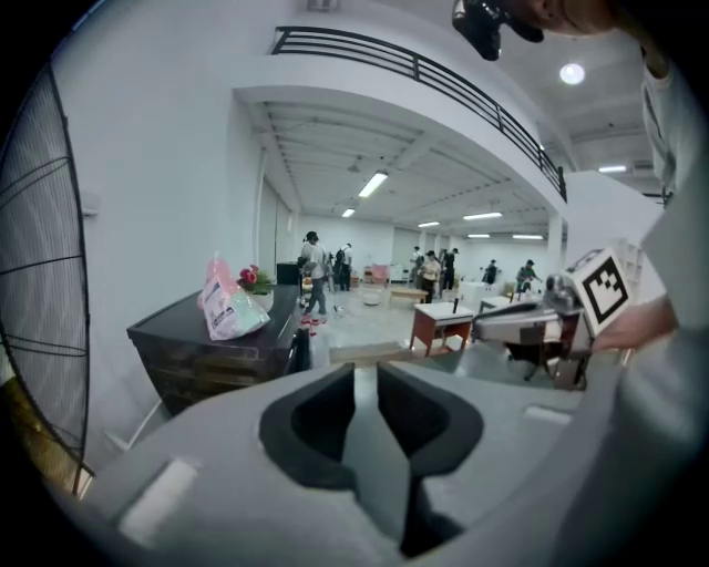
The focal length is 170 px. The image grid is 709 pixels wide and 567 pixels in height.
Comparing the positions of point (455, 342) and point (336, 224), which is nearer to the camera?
point (455, 342)

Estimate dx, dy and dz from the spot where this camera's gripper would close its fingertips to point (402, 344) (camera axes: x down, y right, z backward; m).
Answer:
(0.841, 0.600, -2.068)

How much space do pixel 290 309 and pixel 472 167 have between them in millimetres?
3120

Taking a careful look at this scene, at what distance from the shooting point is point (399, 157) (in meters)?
2.15

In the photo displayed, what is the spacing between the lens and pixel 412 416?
70mm

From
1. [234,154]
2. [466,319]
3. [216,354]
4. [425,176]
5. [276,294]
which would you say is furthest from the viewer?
[425,176]

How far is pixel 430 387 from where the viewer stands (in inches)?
2.69

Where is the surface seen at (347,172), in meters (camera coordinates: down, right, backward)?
(-2.115, -0.222, -2.915)

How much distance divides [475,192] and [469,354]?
314.8 centimetres

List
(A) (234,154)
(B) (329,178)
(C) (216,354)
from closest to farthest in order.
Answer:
(C) (216,354) < (A) (234,154) < (B) (329,178)

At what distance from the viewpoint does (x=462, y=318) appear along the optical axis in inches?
64.18

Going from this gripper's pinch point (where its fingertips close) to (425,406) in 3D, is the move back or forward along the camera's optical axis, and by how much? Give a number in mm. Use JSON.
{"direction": "back", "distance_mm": 47}

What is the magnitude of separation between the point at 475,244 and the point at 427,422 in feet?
21.85

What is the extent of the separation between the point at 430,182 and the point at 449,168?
25.46 inches

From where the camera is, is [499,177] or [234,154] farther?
[499,177]

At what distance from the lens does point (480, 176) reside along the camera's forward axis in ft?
7.24

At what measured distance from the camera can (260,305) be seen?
0.48 m

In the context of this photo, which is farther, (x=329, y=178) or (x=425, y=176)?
(x=329, y=178)

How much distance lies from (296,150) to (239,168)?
4.270 ft

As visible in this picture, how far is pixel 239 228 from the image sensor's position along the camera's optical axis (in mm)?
1524

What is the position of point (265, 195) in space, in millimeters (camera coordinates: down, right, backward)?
(-1550, -1697, -2612)

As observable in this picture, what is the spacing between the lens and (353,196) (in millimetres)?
4295

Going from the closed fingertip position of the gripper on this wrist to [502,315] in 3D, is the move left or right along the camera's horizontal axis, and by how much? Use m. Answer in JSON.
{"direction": "right", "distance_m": 0.200}

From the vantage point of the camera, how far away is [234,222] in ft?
4.55

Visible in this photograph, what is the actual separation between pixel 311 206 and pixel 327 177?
1926 mm

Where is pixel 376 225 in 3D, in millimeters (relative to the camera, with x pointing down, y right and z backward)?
(-1834, 579, -5363)

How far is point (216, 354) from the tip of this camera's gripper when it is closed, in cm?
40.5
